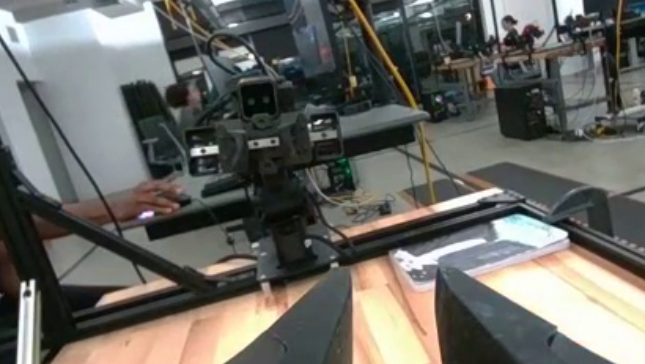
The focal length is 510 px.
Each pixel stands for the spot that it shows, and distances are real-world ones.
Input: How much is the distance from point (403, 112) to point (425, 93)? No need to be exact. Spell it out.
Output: four hundred thirty-five centimetres
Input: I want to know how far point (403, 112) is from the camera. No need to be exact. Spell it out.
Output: one hundred thirty-eight centimetres
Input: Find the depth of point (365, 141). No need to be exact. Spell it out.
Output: one hundred twenty-six centimetres
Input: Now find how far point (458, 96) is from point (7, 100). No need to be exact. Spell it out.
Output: four hundred fifty-two centimetres
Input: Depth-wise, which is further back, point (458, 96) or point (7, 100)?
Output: point (458, 96)
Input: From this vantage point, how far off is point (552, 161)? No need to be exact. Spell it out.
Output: four hundred twenty-two centimetres
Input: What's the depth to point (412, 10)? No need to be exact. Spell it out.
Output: five hundred forty-one centimetres
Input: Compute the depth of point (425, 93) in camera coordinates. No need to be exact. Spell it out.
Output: five hundred fifty-six centimetres
